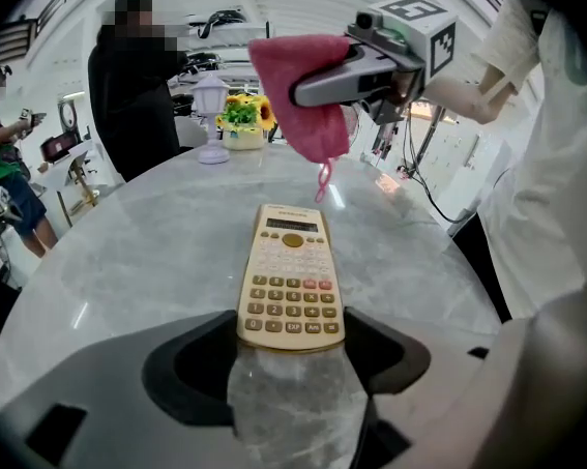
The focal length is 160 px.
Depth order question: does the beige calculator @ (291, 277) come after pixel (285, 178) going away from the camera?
no
